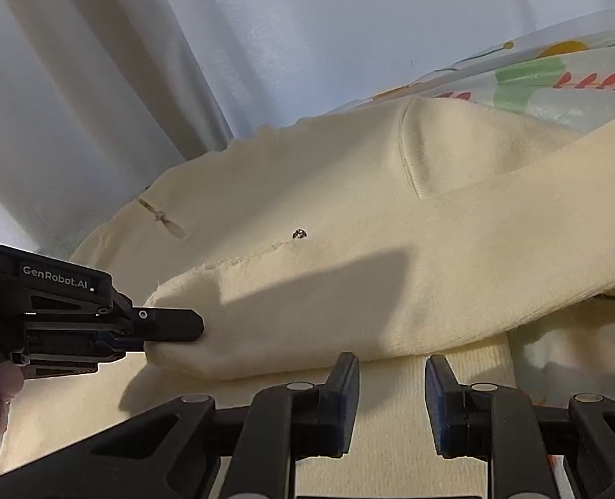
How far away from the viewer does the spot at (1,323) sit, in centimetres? about 19.1 cm
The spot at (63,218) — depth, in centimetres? about 57.5 cm
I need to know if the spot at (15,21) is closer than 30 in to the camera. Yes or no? yes
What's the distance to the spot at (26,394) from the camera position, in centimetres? about 33.5 cm
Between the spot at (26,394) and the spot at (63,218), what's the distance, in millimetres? about 301 mm
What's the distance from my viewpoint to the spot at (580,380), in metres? about 0.153 m
